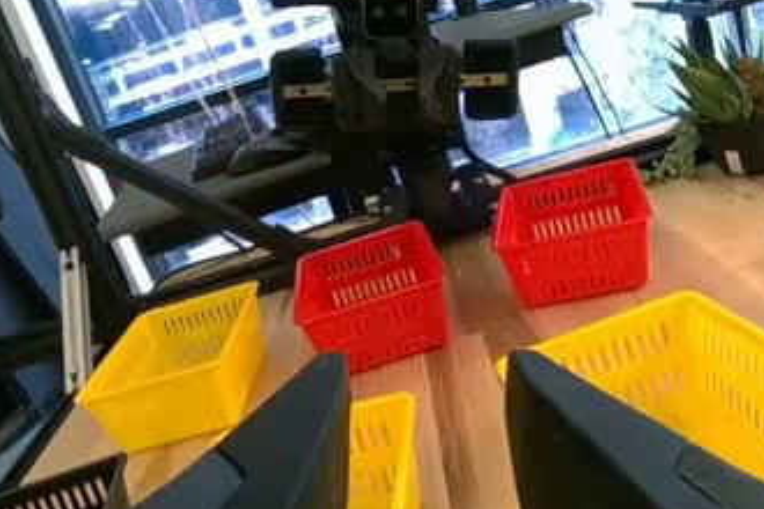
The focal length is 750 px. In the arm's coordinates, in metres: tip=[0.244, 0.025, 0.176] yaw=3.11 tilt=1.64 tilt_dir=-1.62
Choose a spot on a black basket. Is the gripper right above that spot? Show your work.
Black basket: pixel (59, 507)
Going straight down, the gripper lands: below the image
Gap right in the image ≈ -0.239 m
Gap up in the image ≈ 0.267 m
Image right, in the arm's axes = (cos(yaw), sin(yaw)) = (cos(3.11), sin(3.11)) = (-1.000, 0.032)
Image up, in the arm's axes = (-sin(yaw), cos(yaw)) = (-0.032, -1.000)
Move = gap right × image right + gap up × image up = -0.239 × (-1.000, 0.032) + 0.267 × (-0.032, -1.000) = (0.230, -0.275) m
Target = tip + move = (0.244, 0.025) + (0.230, -0.275) = (0.474, -0.250) m
Length of the move = √(0.230² + (-0.275)²) = 0.359 m
Lined up (within 0.02 m)? 0.359 ≥ 0.02, so no
